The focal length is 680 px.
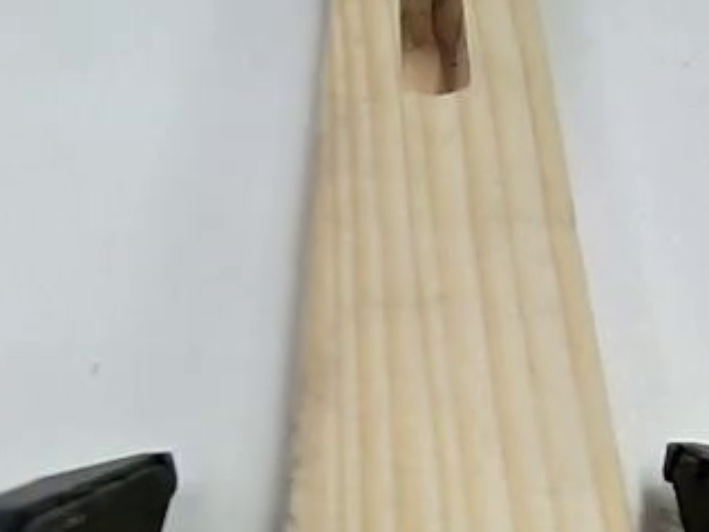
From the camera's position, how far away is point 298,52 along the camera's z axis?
15.7 cm

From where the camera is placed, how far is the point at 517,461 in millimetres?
80

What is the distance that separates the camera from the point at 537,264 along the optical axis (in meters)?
0.098

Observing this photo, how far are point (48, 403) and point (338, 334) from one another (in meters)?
0.046

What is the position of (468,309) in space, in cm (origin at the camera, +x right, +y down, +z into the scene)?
(1.6, 0.6, 9.4)

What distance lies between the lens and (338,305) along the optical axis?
0.323 ft

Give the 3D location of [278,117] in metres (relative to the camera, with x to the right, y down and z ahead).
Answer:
(-0.014, -0.028, 0.145)

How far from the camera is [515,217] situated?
4.05 inches

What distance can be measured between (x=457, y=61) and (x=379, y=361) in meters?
0.063

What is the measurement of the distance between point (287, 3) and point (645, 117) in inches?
3.24

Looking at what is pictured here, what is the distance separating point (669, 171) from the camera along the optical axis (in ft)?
0.422

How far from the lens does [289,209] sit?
0.131m

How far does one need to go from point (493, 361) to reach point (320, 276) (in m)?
0.030

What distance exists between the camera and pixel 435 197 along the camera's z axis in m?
0.107

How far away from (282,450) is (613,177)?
8.0 centimetres

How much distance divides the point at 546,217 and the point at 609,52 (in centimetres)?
6.8

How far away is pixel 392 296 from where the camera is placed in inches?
3.83

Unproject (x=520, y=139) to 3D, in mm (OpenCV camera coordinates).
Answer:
(27, -20, 112)
